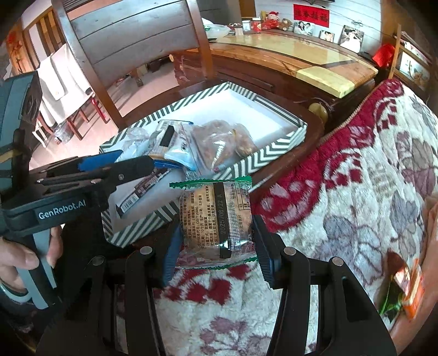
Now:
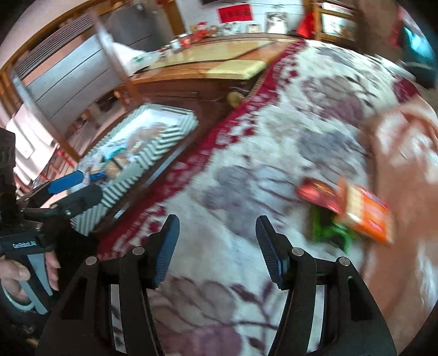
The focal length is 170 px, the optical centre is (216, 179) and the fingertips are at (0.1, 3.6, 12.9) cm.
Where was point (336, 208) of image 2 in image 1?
[407, 292]
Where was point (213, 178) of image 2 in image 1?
[322, 227]
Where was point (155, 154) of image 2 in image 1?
[255, 167]
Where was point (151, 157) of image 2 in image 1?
[248, 169]
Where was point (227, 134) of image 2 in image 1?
[335, 169]
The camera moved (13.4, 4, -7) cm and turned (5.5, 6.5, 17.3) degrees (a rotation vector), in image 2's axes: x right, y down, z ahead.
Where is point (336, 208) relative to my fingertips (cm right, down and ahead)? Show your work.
Match in image 1: (407, 292)
Lens distortion: too large to triangulate
Estimated depth ≈ 14.5 cm
Right of the camera ≈ 12.7 cm
Down from the camera ≈ 3.1 cm
Offset = (right, down, depth) − fingertips = (12.7, 3.1, 14.5) − (0.1, 3.6, 12.9) = (12.6, -0.5, 1.6) cm
Is that point where the fingertips would close? no
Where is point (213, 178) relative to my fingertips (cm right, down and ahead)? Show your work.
Match in image 1: (322, 227)
Lens distortion: too large to triangulate
Estimated depth ≈ 26.1 cm
Right of the camera = (x − centre x) × depth ÷ focal length = (213 − 216) × 26.1 ÷ 170 = -0.5 cm
Down from the camera = (y − centre y) × depth ÷ focal length = (178 − 179) × 26.1 ÷ 170 = -0.2 cm
Offset = (right, down, depth) − fingertips = (-0.5, -0.2, 26.1) − (0.1, 3.6, 12.9) = (-0.6, -3.8, 13.2) cm
Is that point where the fingertips would close? no
